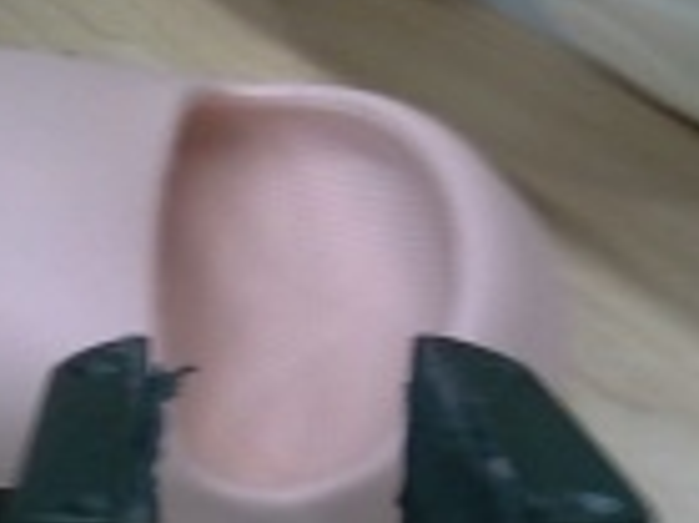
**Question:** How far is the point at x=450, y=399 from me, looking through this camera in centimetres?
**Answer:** 9.5 centimetres.

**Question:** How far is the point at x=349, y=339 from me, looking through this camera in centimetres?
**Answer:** 17.0 centimetres.

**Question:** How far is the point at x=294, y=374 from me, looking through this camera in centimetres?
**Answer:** 16.7 centimetres.

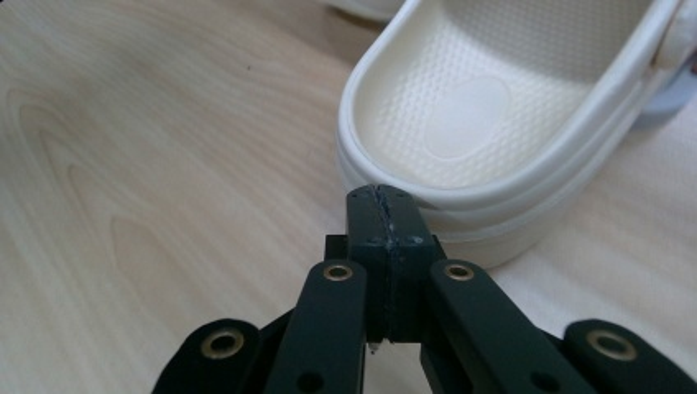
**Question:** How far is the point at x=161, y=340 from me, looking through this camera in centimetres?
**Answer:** 15.3 centimetres.

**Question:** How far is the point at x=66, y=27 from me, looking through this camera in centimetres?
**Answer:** 29.3 centimetres.

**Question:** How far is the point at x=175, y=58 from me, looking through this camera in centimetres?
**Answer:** 24.4 centimetres.

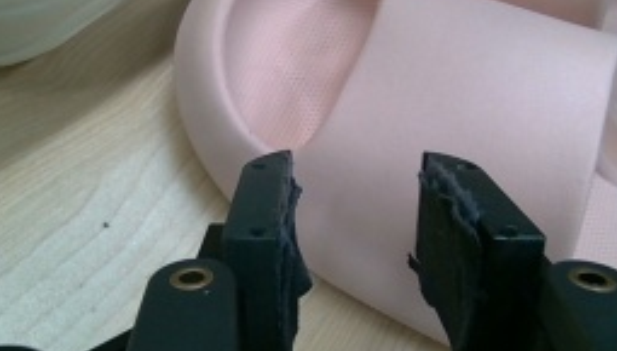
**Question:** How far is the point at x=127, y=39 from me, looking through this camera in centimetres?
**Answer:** 20.2 centimetres.

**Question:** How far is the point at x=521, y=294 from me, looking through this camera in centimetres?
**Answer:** 7.7 centimetres.

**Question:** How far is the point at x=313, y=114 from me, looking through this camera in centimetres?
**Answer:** 18.7 centimetres.

